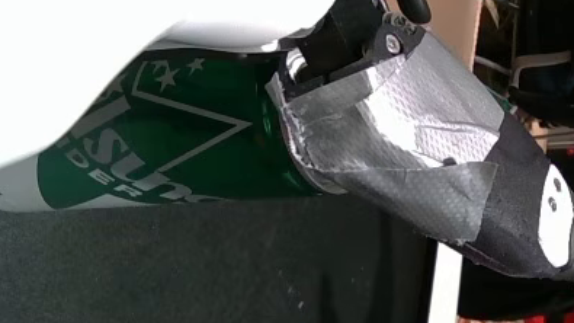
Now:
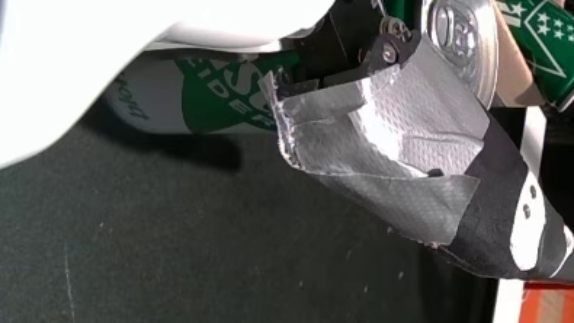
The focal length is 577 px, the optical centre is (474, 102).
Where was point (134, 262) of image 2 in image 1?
out of view
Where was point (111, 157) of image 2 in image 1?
out of view
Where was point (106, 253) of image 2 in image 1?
out of view
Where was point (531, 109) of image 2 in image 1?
hidden
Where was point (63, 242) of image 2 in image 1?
out of view
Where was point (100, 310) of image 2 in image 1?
out of view
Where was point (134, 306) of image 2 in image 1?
out of view
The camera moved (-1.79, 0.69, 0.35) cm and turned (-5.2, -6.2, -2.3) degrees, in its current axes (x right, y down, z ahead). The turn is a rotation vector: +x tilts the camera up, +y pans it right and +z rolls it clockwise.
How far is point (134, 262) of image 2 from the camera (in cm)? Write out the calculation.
In image 1: out of view, so can't triangulate
Depth ≈ 21.4 cm
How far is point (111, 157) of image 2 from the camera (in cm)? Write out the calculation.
In image 1: out of view, so can't triangulate
Depth ≈ 20.7 cm
